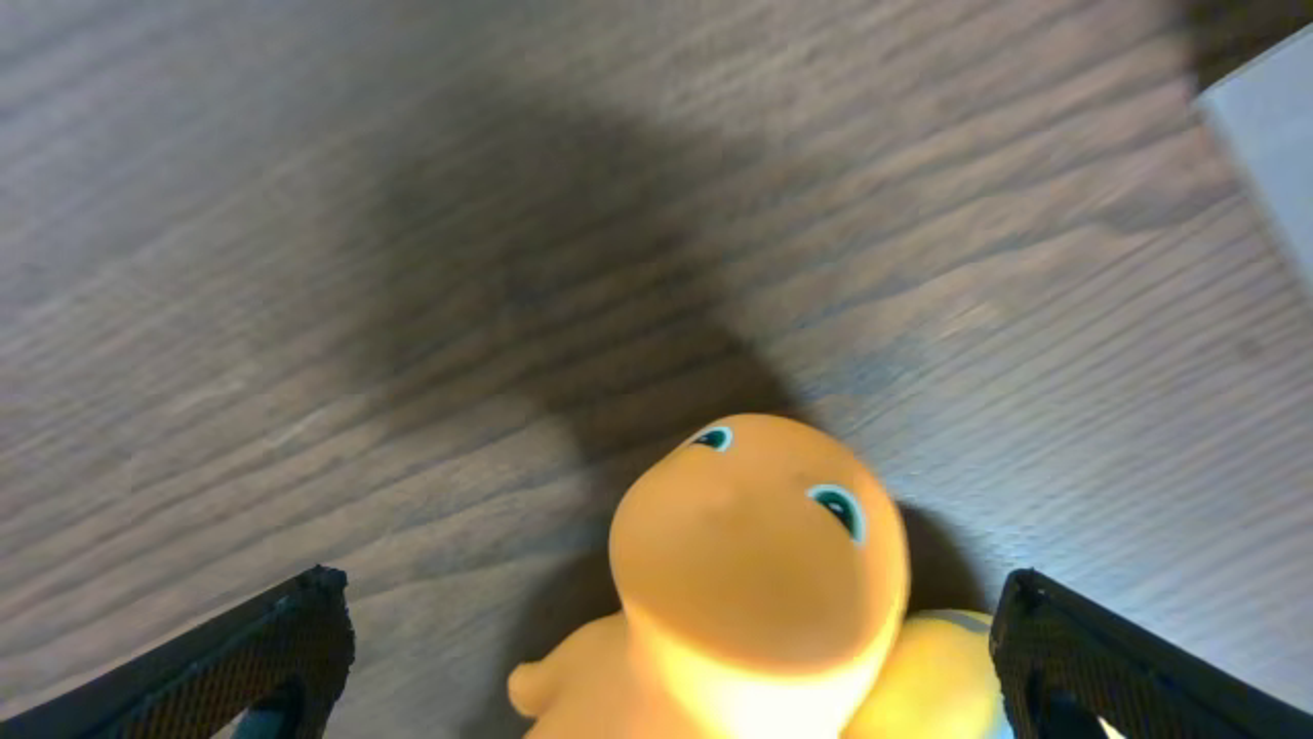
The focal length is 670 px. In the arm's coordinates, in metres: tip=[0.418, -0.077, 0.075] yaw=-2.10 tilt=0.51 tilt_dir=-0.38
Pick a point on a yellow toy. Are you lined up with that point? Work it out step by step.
Yellow toy: at (741, 653)
Spot straight below the gripper: (670, 556)
Error right in the picture ≈ 0.014 m
Error up in the picture ≈ -0.015 m
Picture right, in the arm's axes = (cos(yaw), sin(yaw)) = (cos(-2.10), sin(-2.10)) = (-0.505, -0.863)
Picture up, in the arm's axes = (-sin(yaw), cos(yaw)) = (0.863, -0.505)
Move = error right * picture right + error up * picture up = 0.014 * (-0.505, -0.863) + (-0.015) * (0.863, -0.505) = (-0.020, -0.005) m
New position = tip + move = (0.418, -0.077) + (-0.020, -0.005) = (0.398, -0.082) m
Length of the move = sqrt((-0.020)^2 + (-0.005)^2) = 0.021 m
Lined up (within 0.02 m)? 0.021 >= 0.02, so no
